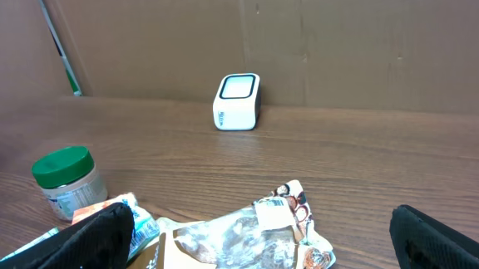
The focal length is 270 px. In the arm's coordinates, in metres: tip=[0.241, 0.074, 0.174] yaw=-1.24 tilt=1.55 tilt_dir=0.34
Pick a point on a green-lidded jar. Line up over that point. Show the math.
Green-lidded jar: pixel (67, 177)
Going straight down, the gripper lands: below the picture
Error right in the picture ~ -0.266 m
Error up in the picture ~ 0.202 m
Picture right, in the arm's axes = (cos(yaw), sin(yaw)) = (cos(-1.24), sin(-1.24)) = (0.325, -0.946)
Picture up, in the arm's axes = (-sin(yaw), cos(yaw)) = (0.946, 0.325)
Move = error right * picture right + error up * picture up = -0.266 * (0.325, -0.946) + 0.202 * (0.946, 0.325) = (0.105, 0.317) m
Target = tip + move = (0.241, 0.074) + (0.105, 0.317) = (0.346, 0.391) m
Distance to move = sqrt(0.105**2 + 0.317**2) = 0.334 m
Already lined up (within 0.02 m)? 0.334 >= 0.02, so no
